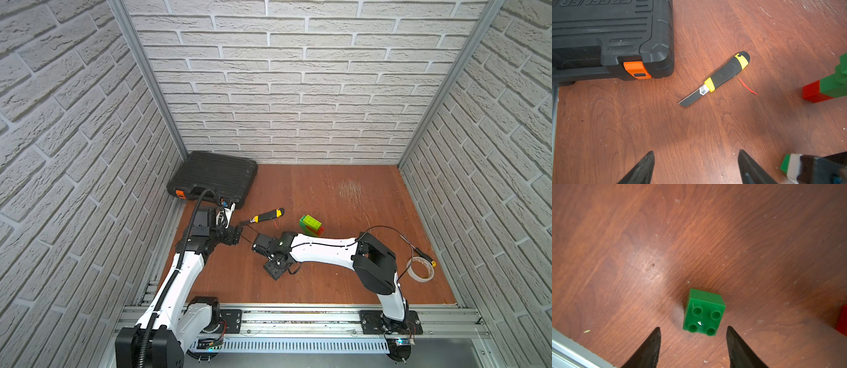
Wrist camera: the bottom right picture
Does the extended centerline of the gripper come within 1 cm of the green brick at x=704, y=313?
No
